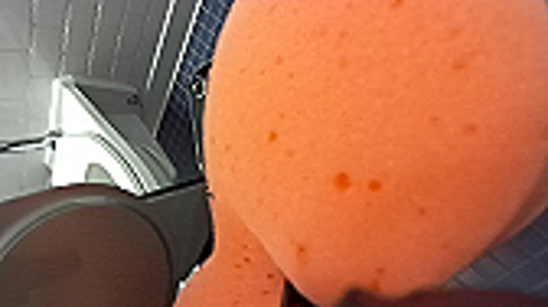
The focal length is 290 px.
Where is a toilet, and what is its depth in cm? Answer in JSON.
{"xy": [106, 151], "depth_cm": 78.6}
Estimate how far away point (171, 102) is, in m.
1.227
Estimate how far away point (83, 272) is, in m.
0.169
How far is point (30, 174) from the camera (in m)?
1.039
